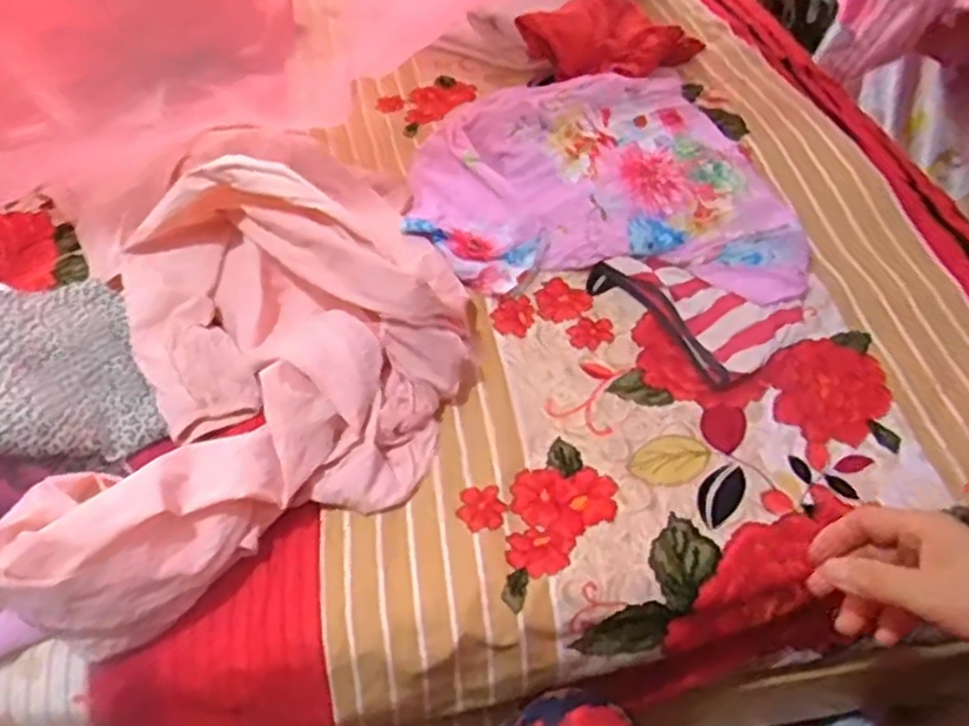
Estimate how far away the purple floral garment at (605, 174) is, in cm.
81.8
